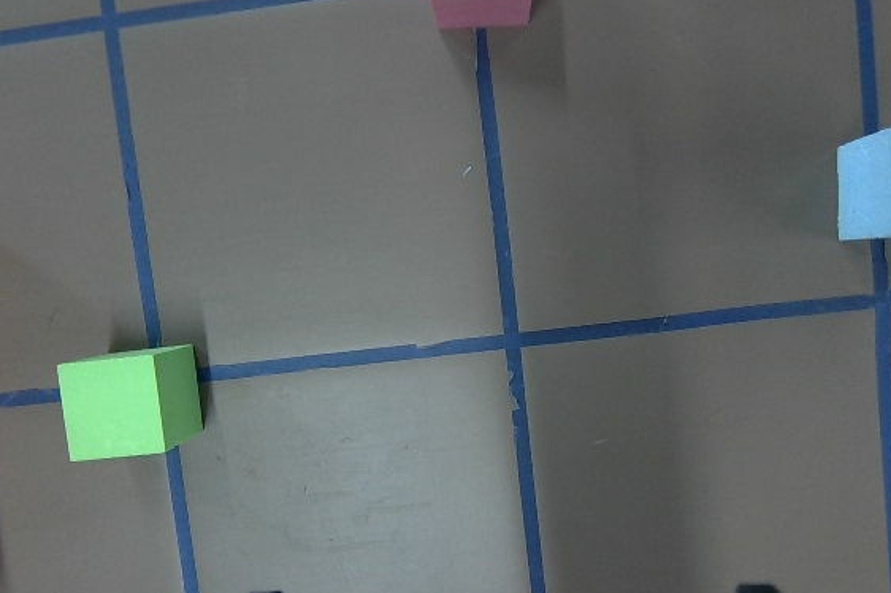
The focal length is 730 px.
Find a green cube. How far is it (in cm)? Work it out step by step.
Pixel: (132, 401)
Endpoints: (124, 352), (136, 454)
Apparent size = √((136 - 124)² + (454 - 352)²) = 103 px
Real size ≈ 6.4 cm
Depth = focal length × real size / apparent size = 730 × 6.4 / 103 = 45.4 cm
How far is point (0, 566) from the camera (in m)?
0.53
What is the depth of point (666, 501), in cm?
49.4
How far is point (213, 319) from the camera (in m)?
0.50
